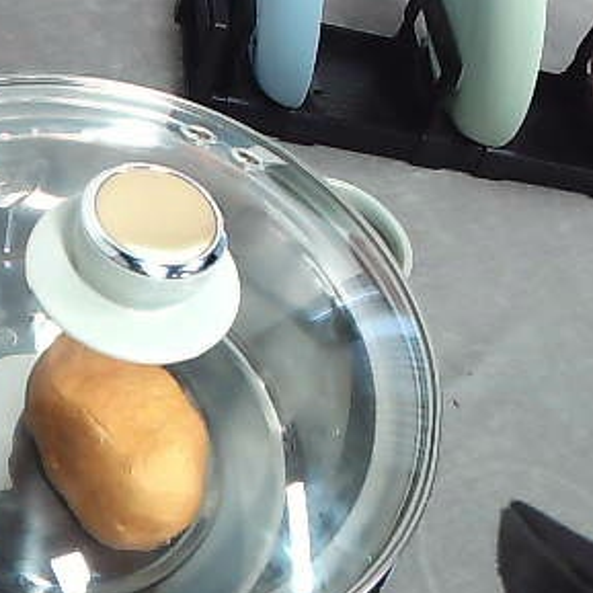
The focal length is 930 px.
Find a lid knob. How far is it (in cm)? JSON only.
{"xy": [150, 239], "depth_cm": 27.8}
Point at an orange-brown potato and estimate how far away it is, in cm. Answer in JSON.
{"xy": [120, 444], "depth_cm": 34.7}
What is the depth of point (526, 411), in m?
0.55
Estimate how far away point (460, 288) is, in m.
0.60
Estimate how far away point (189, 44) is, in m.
0.65
